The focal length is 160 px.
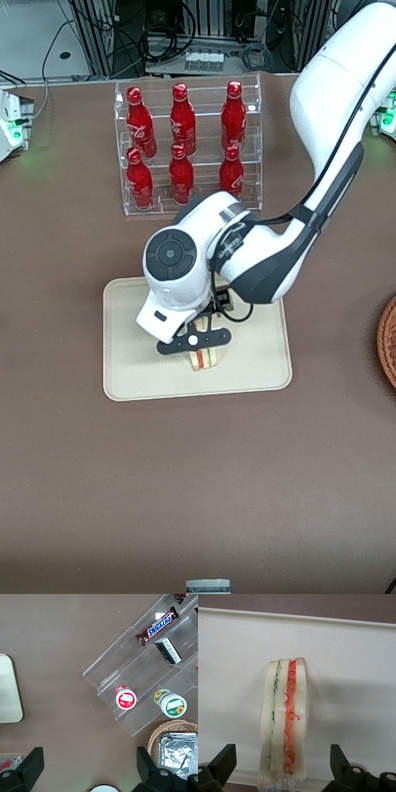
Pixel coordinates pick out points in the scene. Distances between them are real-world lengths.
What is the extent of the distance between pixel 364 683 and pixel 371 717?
5.3 cm

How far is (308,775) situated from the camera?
0.266 metres

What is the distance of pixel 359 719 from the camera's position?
0.236 meters

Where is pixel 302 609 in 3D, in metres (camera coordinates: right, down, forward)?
(0.007, -0.107, 0.206)

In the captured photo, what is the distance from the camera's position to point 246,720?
24.8 cm

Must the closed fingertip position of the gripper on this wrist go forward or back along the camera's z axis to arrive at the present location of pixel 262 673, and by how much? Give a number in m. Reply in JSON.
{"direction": "forward", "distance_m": 0.066}

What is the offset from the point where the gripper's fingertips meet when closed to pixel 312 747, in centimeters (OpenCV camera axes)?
(3.7, 3.3, 8.9)

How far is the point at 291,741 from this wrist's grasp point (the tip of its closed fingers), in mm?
10

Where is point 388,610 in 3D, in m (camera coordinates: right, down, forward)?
(0.115, -0.103, 0.200)

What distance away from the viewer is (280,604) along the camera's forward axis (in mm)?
206

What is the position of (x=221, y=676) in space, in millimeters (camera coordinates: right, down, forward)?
(-110, -24, 233)

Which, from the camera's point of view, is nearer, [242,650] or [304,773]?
[304,773]

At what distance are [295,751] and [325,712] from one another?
0.313ft

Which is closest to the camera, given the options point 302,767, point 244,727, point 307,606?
point 302,767

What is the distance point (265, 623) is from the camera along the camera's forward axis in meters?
0.212

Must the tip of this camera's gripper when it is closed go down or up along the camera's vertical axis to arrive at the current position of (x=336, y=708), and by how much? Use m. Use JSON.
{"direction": "up", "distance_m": 0.033}

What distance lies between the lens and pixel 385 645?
21.0cm

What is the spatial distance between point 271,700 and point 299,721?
1.57 inches

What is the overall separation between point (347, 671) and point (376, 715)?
0.080 metres

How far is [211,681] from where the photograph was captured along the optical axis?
23.6cm

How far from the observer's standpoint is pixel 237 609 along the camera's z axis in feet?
0.693

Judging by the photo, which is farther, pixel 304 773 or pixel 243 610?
pixel 243 610

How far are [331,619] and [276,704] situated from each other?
127mm

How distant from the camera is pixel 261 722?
17.0 centimetres

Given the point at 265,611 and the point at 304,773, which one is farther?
the point at 265,611

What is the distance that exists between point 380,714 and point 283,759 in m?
0.161

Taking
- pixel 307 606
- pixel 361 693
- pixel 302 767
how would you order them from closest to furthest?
pixel 302 767 → pixel 307 606 → pixel 361 693
